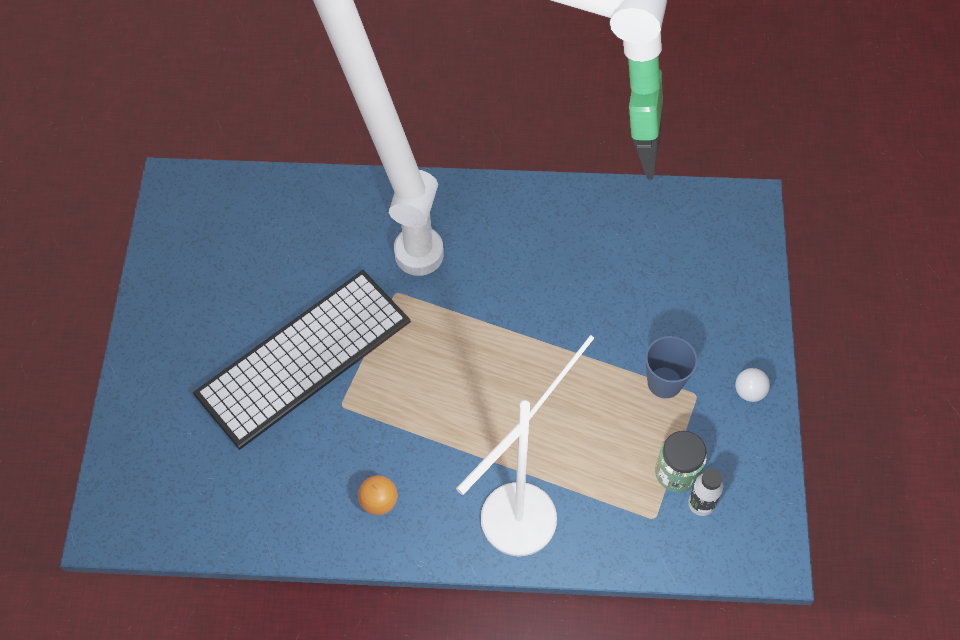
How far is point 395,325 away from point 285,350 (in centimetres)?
18.9

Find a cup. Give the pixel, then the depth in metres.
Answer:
[669,365], 2.085 metres

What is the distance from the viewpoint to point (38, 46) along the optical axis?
3.241 meters

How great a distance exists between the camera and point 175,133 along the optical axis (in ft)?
10.189

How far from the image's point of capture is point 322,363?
6.847 ft

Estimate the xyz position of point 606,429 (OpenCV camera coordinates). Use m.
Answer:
(0.206, 0.178, 2.044)

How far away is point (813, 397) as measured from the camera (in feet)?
9.028

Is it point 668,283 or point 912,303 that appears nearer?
point 668,283

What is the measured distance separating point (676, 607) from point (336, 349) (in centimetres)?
93.7

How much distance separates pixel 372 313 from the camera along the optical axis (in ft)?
6.991

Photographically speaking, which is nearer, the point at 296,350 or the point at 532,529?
the point at 532,529

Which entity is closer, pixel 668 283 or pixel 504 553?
pixel 504 553

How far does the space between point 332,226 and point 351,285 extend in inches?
5.46

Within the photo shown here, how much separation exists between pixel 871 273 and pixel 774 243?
790 millimetres

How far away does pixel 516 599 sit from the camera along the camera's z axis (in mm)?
2546

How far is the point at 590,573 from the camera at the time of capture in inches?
76.06

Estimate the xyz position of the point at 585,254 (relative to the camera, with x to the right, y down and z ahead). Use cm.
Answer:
(18.5, -11.5, 220.2)

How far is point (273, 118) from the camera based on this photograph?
3125 millimetres

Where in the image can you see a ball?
(752, 384)
